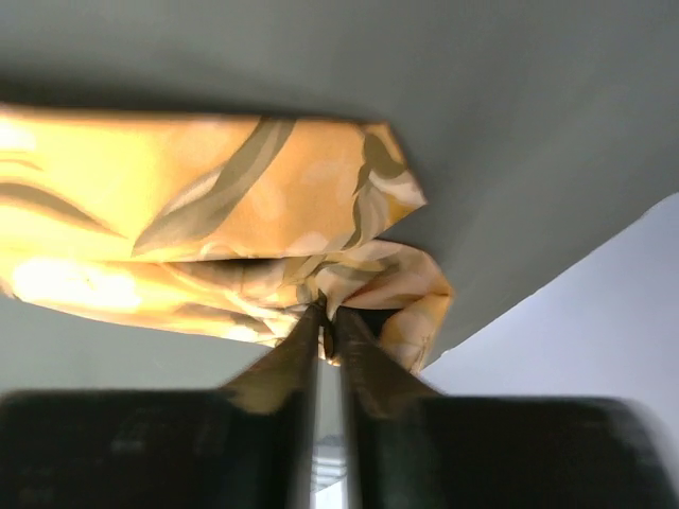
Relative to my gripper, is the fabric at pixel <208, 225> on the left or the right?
left
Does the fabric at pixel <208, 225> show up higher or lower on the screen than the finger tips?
higher
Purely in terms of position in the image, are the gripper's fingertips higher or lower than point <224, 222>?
lower
